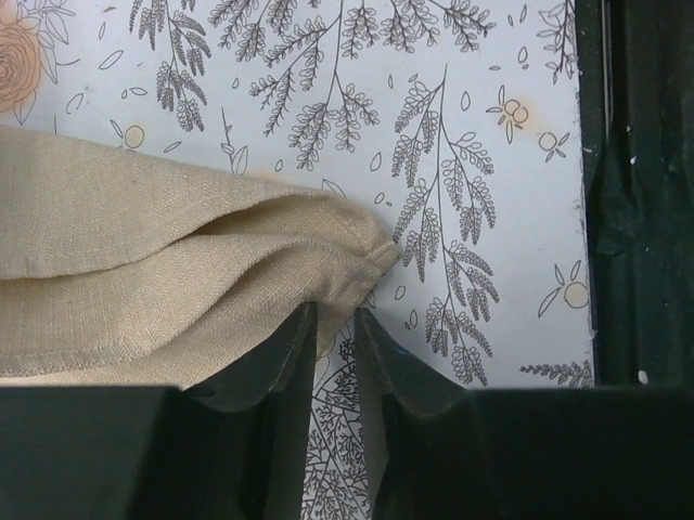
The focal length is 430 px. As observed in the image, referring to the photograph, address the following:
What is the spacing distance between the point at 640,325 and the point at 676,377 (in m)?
0.02

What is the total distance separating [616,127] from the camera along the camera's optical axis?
13.8 cm

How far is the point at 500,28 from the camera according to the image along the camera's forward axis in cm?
14.4

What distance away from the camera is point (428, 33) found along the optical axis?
149 millimetres

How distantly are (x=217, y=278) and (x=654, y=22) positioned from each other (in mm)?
165

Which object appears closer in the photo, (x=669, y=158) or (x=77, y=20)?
(x=669, y=158)

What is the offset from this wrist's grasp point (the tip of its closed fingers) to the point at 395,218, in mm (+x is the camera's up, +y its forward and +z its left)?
(34, 2, -22)

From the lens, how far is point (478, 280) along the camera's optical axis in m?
0.15

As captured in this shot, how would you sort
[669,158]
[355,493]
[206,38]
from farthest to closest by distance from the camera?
1. [206,38]
2. [669,158]
3. [355,493]

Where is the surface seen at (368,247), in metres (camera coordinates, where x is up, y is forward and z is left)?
(0.006, 0.148, -0.010)

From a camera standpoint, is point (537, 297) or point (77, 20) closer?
point (537, 297)

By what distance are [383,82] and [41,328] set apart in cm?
15.2

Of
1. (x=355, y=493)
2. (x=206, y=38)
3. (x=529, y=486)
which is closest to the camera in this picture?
(x=529, y=486)

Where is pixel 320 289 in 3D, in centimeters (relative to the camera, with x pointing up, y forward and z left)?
(-0.9, 14.8, 0.6)

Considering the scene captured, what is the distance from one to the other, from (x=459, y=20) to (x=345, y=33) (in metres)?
0.04

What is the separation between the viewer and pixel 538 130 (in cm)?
14.2

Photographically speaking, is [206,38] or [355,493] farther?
[206,38]

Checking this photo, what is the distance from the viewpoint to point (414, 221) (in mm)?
150

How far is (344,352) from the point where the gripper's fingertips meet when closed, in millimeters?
16

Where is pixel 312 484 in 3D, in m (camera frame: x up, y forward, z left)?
(-0.039, 0.074, 0.004)

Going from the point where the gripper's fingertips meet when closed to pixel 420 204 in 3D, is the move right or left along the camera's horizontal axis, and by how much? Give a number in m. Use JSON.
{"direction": "right", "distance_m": 0.030}

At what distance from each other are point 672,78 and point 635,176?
3.2 centimetres

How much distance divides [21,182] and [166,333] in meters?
0.09

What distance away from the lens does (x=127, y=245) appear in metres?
0.16

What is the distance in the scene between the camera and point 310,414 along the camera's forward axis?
0.07 meters

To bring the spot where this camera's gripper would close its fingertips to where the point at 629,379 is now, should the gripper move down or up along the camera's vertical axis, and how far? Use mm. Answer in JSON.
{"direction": "down", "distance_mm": 20}

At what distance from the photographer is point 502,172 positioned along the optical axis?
0.473 ft
